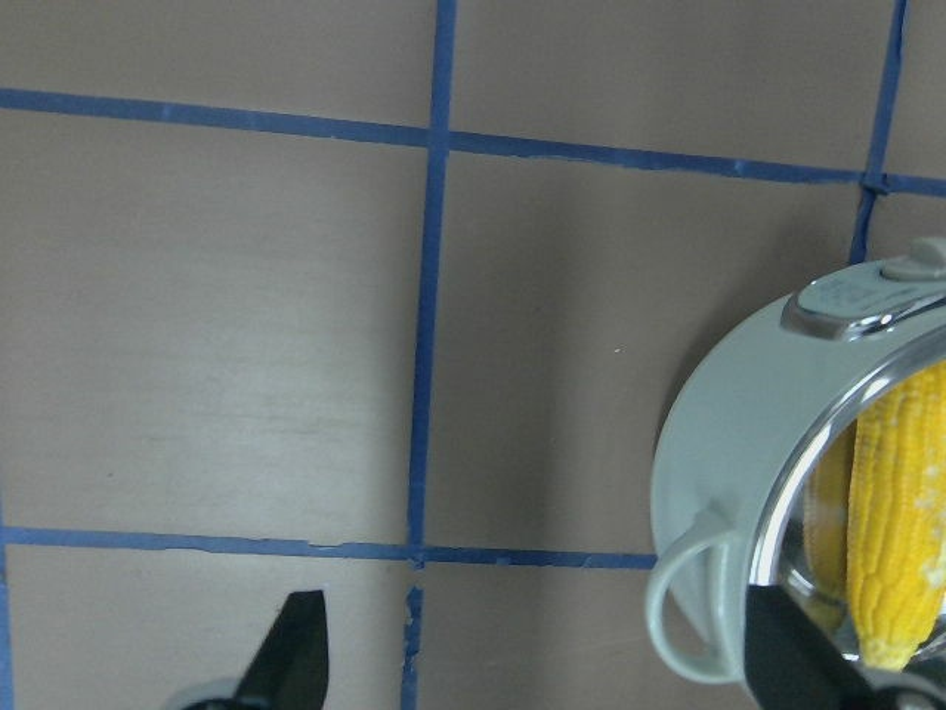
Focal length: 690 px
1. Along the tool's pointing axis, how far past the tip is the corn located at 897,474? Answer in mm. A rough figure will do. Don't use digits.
one hundred sixty-six millimetres
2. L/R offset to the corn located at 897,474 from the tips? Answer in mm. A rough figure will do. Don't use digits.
one hundred eighty-seven millimetres right
